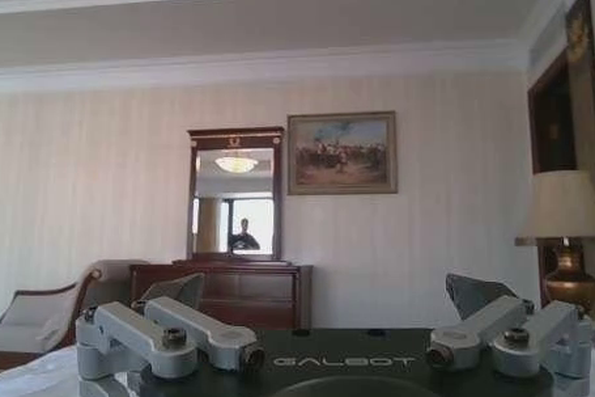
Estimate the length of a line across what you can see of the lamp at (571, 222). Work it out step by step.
Real size ≈ 52.8 cm
Endpoints: (546, 291), (588, 177)
Size in pixels = √((588 − 546)² + (291 − 177)²) = 121 px
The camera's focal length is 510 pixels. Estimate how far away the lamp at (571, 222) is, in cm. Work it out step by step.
Distance = focal length × real size ÷ size in pixels = 510 × 52.8 ÷ 121 = 222.5 cm
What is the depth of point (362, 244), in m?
3.629
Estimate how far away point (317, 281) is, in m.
3.638
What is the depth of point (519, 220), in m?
3.461
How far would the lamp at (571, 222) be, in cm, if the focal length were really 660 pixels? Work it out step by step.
Distance = focal length × real size ÷ size in pixels = 660 × 52.8 ÷ 121 = 288.0 cm
